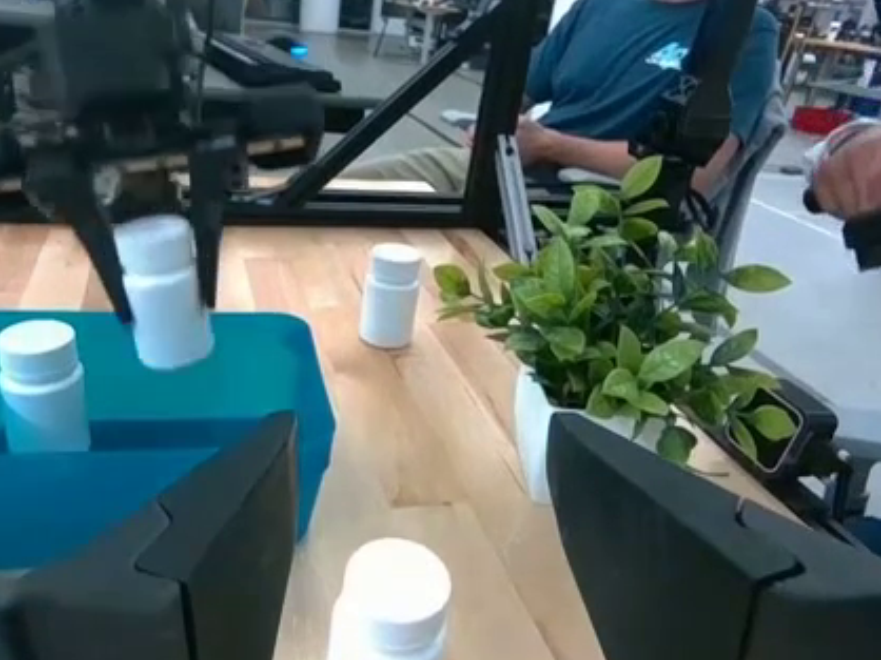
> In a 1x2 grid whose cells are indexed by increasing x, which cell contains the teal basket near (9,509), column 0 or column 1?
column 0
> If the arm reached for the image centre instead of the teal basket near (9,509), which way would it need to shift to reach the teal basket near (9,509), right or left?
left
